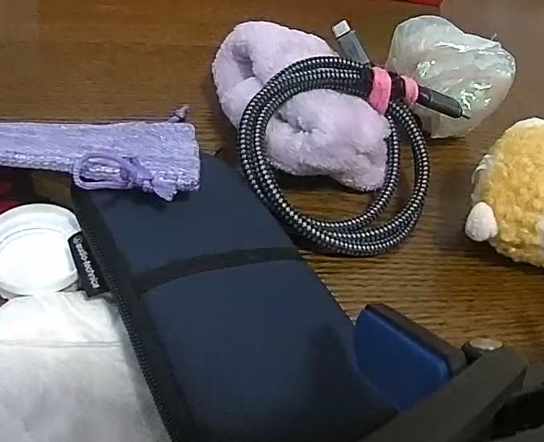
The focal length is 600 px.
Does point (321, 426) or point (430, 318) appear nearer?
point (321, 426)

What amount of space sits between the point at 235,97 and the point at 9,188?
0.111m

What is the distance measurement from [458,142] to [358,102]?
0.276ft

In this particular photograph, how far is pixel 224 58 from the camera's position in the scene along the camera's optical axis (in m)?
0.284

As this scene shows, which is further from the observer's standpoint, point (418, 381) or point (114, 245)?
point (114, 245)

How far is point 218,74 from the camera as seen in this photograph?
0.935 feet

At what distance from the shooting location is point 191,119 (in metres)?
0.294

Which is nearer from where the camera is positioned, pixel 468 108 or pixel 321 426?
pixel 321 426

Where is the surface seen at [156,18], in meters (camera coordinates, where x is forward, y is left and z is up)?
(0.368, 0.073, 0.131)

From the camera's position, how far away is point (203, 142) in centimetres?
28.2

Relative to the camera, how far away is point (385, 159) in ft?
0.874

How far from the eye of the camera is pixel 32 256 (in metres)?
0.198

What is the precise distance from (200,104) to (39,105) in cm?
8.3

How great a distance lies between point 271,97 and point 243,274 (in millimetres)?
95

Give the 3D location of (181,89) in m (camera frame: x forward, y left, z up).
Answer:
(0.312, 0.048, 0.070)

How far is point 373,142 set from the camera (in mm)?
256

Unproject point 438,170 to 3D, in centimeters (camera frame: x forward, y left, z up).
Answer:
(29.5, -8.5, 2.4)

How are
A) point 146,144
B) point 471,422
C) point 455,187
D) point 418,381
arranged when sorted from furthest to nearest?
point 455,187, point 146,144, point 418,381, point 471,422

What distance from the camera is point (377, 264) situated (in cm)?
24.4

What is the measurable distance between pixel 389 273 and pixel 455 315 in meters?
0.032

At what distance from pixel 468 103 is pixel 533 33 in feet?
0.767

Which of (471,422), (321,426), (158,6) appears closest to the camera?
(471,422)

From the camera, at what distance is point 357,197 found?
0.267 metres
